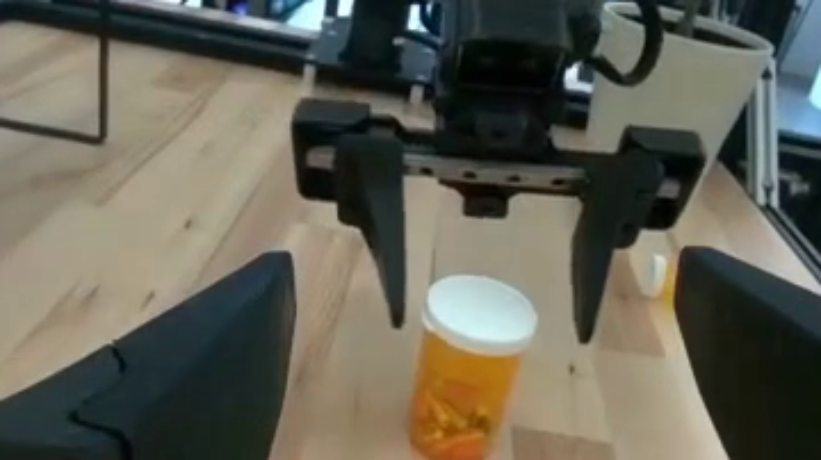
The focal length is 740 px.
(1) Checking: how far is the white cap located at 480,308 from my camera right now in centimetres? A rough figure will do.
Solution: about 29 cm
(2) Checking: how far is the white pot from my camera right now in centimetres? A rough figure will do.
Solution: about 55 cm
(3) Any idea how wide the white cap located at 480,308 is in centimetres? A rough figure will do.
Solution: about 4 cm
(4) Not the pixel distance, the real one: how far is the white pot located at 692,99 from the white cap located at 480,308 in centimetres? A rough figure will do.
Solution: about 33 cm
